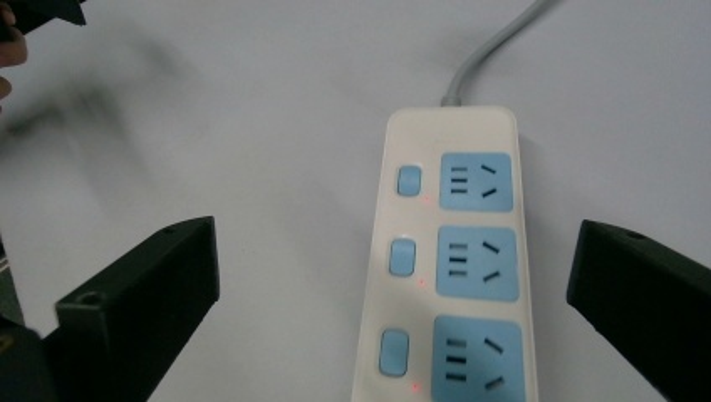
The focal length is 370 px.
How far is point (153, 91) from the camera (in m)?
0.320
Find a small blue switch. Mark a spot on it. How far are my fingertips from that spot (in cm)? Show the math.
Where the fingertips would meet: at (383, 222), depth ≈ 11.2 cm
Small blue switch: at (396, 339), depth ≈ 15.2 cm
Forward = object depth - fingertip depth = 15.2 - 11.2 = 4.0 cm
Right of the fingertips ≈ 0.9 cm
Down from the fingertips ≈ 5.1 cm
Straight-line distance = √(forward² + right² + down²) = √(4.0² + 0.9² + 5.1²) = 6.5 cm
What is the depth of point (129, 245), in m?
0.242
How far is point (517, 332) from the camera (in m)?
0.145
